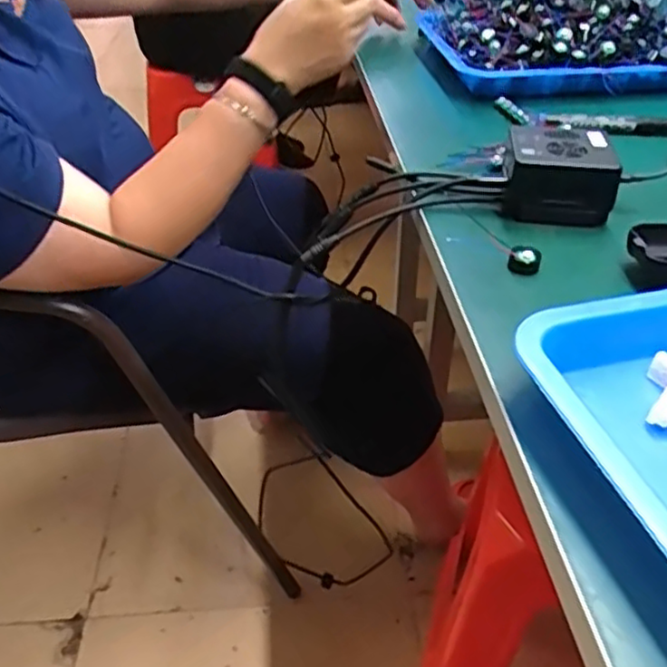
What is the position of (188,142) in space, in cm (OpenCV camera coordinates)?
(-13.5, -17.8, 64.2)

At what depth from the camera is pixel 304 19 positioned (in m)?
0.614

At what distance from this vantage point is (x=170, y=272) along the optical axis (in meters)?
0.771

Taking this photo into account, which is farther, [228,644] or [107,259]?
[228,644]

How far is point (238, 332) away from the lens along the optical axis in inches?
30.12

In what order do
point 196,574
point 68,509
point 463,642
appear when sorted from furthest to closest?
point 68,509, point 196,574, point 463,642

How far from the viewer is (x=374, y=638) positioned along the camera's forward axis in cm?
105.9

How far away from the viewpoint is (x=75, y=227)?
2.024 ft

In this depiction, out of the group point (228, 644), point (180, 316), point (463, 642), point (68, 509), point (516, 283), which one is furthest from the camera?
point (68, 509)

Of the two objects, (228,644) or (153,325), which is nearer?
(153,325)

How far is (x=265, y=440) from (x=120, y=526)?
334 mm

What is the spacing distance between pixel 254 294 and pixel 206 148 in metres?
0.146

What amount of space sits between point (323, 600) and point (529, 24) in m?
0.880

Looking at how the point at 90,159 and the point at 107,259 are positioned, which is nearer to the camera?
the point at 107,259

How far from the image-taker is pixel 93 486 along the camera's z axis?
1.335m

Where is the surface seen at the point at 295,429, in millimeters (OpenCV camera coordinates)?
(-77, 196, 1412)

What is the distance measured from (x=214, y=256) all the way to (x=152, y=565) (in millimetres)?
577

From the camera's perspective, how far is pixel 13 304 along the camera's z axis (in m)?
0.689

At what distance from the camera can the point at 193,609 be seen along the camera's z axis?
110.7 cm

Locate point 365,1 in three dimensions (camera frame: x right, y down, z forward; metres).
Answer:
(0.029, -0.300, 0.620)

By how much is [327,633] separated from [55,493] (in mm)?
593

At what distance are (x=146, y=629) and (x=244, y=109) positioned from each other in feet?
2.750

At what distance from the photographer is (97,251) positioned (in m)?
0.630
